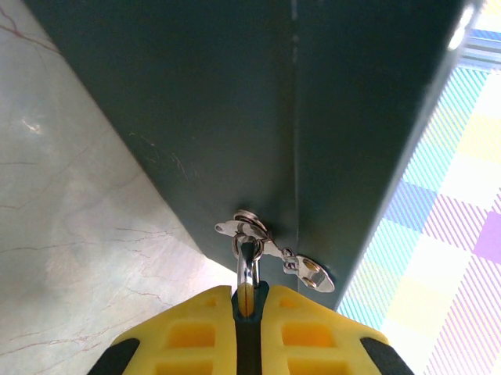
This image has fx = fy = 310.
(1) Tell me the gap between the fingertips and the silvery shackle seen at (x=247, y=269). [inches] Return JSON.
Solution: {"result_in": 0.4}
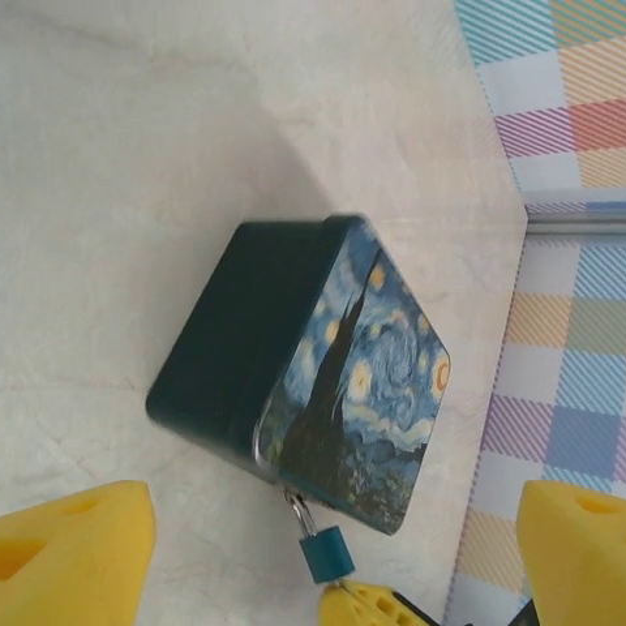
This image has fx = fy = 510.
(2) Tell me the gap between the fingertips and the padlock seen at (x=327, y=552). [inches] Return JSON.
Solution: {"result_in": 7.8}
